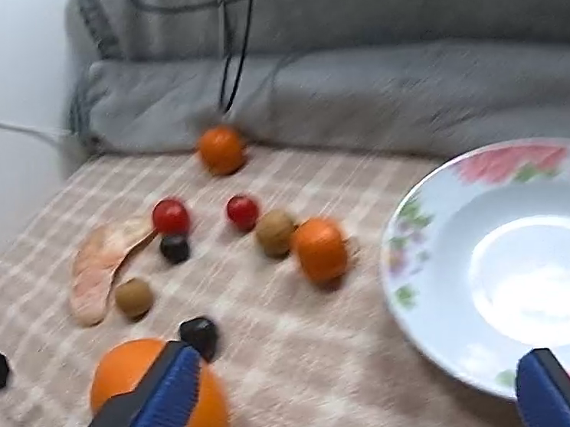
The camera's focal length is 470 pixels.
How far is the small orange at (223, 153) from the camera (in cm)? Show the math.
True span ≈ 4.2 cm
Endpoints: (211, 128), (233, 172)
Span in pixels = sqrt((233 - 211)^2 + (172 - 128)^2) = 49 px
Depth = focal length * true span / span in pixels = 470 * 4.2 / 49 = 40.3 cm
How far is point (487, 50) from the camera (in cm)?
31.6
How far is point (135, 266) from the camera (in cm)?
33.3
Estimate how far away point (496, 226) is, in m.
0.275
